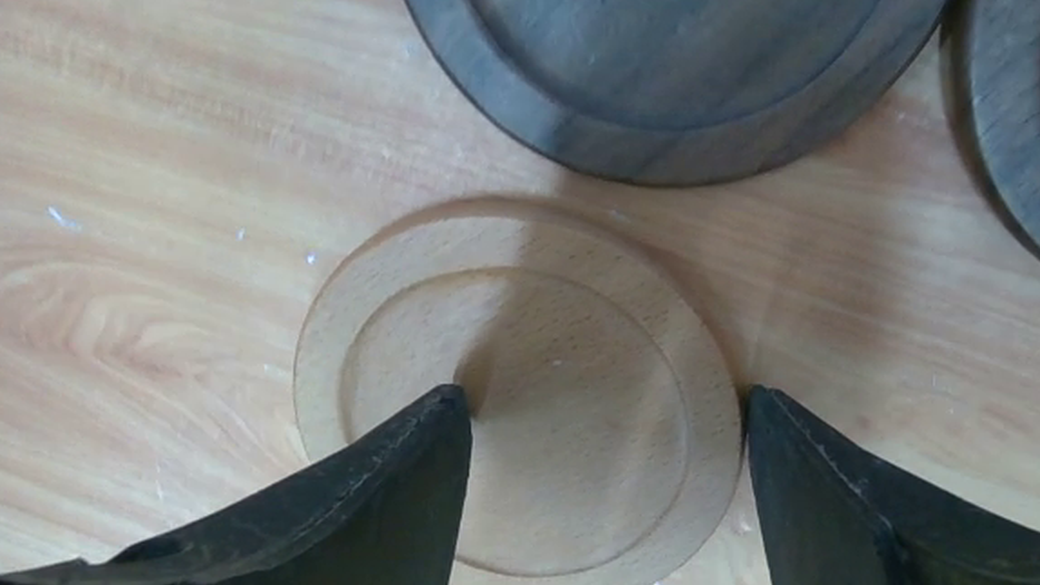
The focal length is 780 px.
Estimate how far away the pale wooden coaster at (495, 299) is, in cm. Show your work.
True size: about 8.9 cm
Edge pixels: (362, 248), (690, 555)
Size in pixels = sqrt((690 - 362)^2 + (555 - 248)^2) = 449 px
Depth = focal length * true size / size in pixels = 780 * 8.9 / 449 = 15.5 cm
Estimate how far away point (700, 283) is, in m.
0.142
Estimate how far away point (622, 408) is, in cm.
14.9
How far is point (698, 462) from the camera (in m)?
0.151
